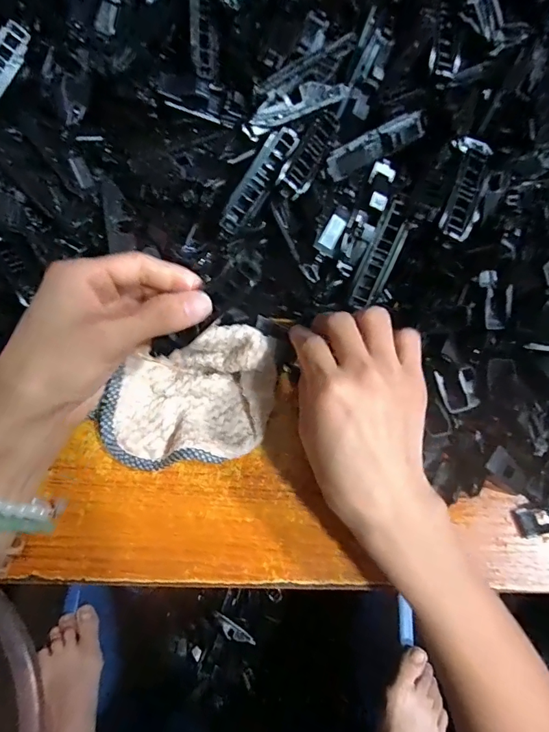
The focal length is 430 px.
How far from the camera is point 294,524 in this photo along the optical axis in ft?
0.940

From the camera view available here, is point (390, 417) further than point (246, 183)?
No

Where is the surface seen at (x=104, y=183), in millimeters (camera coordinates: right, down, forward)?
(-123, -131, 312)

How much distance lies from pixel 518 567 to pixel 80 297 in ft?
1.002

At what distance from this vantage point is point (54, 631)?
0.501 metres

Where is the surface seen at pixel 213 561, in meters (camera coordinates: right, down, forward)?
(-0.039, 0.124, 0.276)

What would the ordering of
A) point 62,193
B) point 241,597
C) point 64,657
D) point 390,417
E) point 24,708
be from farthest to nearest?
point 241,597
point 64,657
point 24,708
point 62,193
point 390,417

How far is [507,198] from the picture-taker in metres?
0.292

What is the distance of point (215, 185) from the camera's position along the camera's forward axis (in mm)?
314

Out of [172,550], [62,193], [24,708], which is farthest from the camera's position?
[24,708]

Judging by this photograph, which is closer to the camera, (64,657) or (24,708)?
(24,708)

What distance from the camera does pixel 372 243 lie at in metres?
0.293

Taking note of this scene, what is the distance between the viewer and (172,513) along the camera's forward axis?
28.7 cm

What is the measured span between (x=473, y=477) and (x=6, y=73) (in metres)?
0.429

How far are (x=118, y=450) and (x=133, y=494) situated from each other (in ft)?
0.105

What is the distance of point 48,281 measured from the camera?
212mm

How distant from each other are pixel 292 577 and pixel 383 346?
0.515 ft

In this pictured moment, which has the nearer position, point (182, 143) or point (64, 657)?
point (182, 143)

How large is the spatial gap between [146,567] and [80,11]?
0.362m

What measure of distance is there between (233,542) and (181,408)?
0.098 m

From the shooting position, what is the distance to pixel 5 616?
1.333 feet

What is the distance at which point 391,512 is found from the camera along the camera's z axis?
0.224m

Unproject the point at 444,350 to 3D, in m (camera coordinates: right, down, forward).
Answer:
(0.115, -0.011, 0.293)
